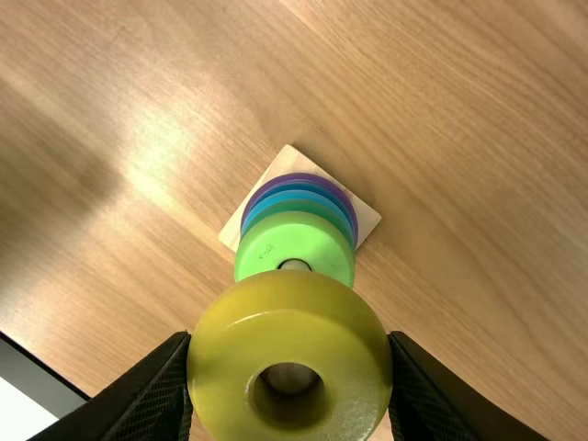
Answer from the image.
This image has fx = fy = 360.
Input: Is the camera more than 15 centimeters away from pixel 273,374? Answer yes or no.
Output: no
Input: Is the camera more than 15 centimeters away from pixel 387,305? Answer yes or no.
Output: yes
Input: Is the camera more than 50 centimeters away from pixel 339,53? Answer yes or no.
Output: no
Input: Is the camera more than 18 centimeters away from pixel 174,156? Answer yes or no.
Output: yes
Input: Is the camera more than 10 centimeters away from pixel 557,381? Answer yes or no.
Output: yes
Input: Is the camera more than 17 centimeters away from pixel 89,84? Answer yes or no.
Output: yes
Input: Estimate the distance between the camera and pixel 132,292. Answer in centimetres.
Output: Roughly 28.5 centimeters.
Input: Could you work out the distance between pixel 387,305 and pixel 557,381? Answer in centimetres.
Output: Around 15.7 centimeters.
